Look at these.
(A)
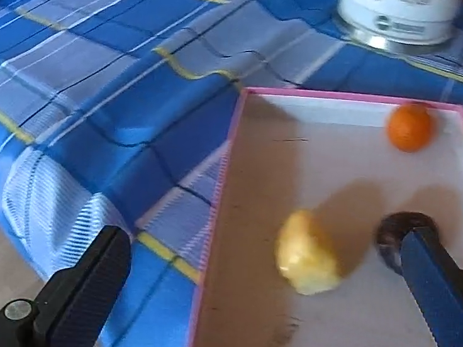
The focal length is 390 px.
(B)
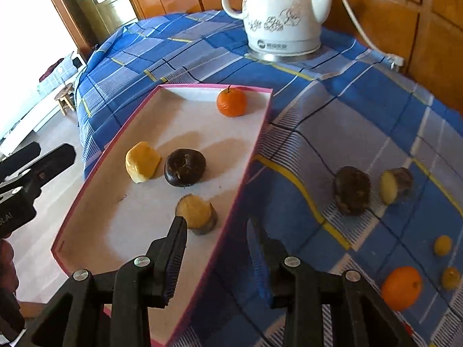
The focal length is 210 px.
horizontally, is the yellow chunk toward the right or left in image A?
right
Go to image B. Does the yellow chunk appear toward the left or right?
left
